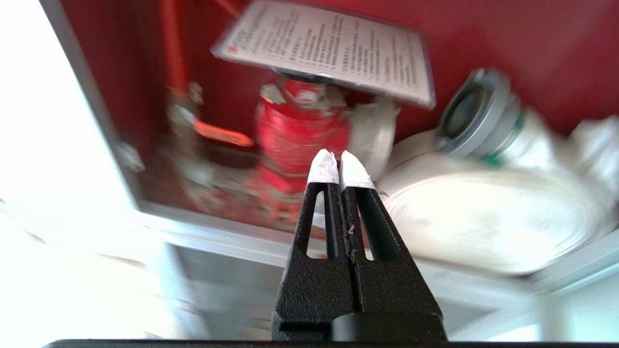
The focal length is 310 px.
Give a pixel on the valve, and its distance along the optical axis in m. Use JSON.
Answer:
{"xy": [300, 130], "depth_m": 0.339}

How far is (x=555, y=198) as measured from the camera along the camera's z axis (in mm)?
363

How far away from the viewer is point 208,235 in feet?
1.505

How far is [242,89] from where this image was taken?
17.70 inches

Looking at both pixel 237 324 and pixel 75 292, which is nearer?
pixel 237 324

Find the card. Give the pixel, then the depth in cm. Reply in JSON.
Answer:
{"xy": [328, 50], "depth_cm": 28.7}

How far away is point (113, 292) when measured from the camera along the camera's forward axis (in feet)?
4.139

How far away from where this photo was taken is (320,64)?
27.0 cm

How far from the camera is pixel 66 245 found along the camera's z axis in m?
1.162

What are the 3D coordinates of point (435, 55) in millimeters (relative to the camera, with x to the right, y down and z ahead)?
(150, -144, 376)

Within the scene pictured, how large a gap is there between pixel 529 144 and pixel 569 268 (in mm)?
211

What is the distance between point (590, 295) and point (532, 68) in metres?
0.300

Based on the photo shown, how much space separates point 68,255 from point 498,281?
1384 millimetres

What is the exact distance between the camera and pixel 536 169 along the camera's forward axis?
349 mm

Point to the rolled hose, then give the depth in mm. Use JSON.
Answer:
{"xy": [489, 212], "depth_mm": 396}

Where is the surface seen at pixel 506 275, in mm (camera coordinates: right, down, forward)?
(295, 152, 470)

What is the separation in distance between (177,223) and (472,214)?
0.406 meters

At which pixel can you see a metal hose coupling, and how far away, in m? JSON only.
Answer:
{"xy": [478, 116], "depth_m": 0.325}

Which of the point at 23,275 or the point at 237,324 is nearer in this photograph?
the point at 237,324

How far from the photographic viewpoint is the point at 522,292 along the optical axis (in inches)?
18.09

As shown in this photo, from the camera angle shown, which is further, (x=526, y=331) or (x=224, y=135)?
(x=526, y=331)
